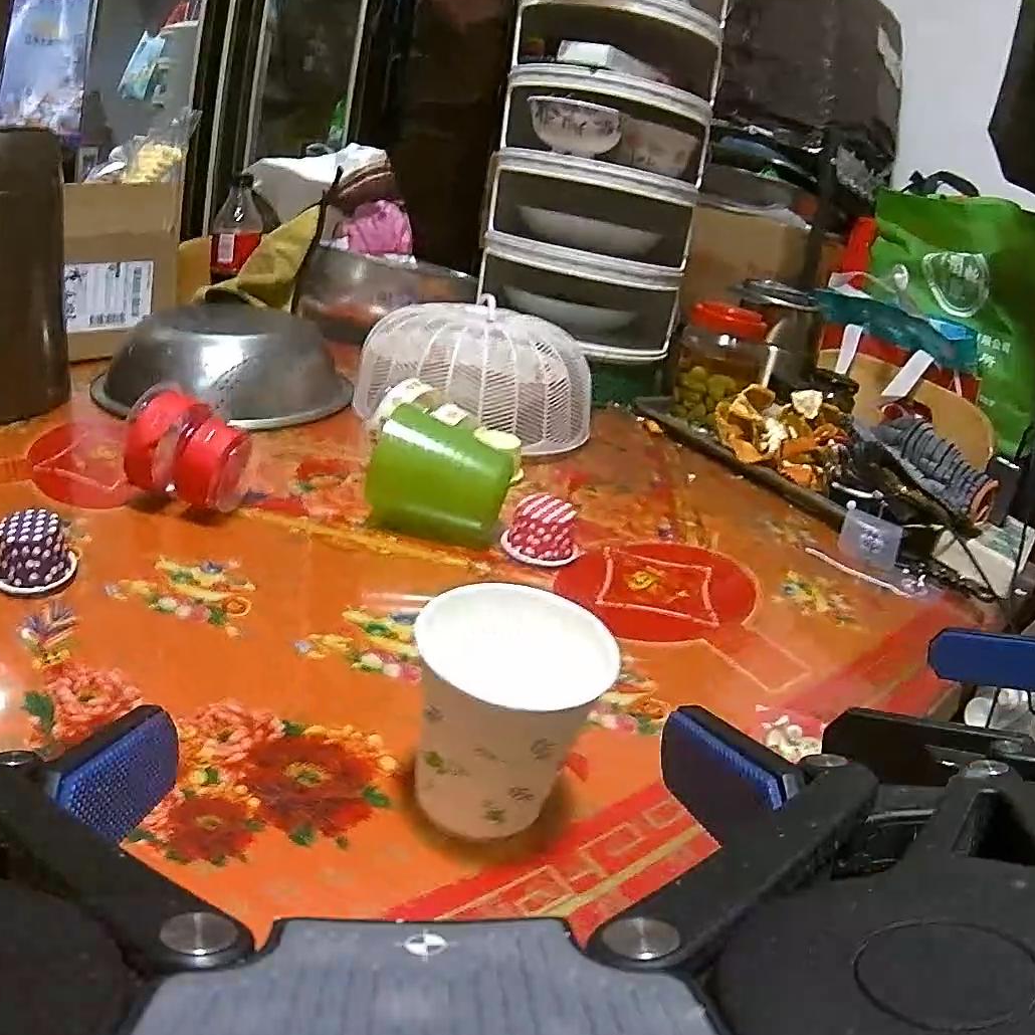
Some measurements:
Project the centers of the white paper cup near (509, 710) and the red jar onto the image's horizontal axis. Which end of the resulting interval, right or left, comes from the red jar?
Left.
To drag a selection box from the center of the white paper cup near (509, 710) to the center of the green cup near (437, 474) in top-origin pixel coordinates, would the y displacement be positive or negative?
Negative.
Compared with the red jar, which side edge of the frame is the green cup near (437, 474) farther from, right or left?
Left.
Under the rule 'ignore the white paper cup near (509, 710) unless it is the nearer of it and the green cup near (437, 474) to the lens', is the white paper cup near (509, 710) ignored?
No.
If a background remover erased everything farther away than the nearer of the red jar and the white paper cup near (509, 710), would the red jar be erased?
Yes.
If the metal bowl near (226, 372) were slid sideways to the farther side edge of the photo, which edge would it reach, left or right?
Right.
